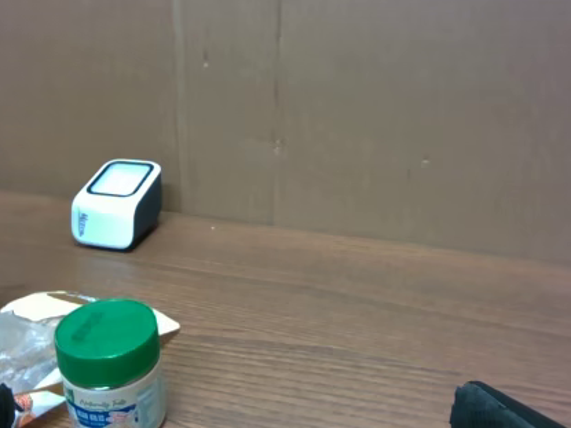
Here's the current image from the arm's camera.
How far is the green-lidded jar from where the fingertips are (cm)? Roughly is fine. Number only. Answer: 20
